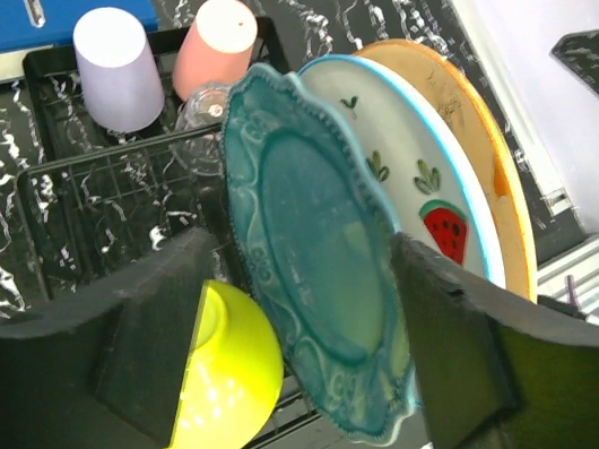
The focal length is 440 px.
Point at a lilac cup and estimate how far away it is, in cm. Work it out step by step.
Pixel: (116, 68)
Edge pixels: (81, 78), (154, 60)
Size in the image = √((154 - 81)² + (78 - 60)²) = 75 px
Physical size ≈ 7.1 cm
Distance = focal length × physical size / size in the image = 440 × 7.1 / 75 = 41.7 cm
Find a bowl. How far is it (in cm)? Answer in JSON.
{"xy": [227, 372], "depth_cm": 23.2}
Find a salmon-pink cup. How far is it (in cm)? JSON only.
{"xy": [217, 45], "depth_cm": 42.8}
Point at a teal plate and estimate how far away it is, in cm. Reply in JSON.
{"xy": [319, 270], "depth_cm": 26.1}
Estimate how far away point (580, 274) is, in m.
0.677
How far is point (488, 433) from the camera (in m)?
0.076
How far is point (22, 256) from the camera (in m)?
0.462
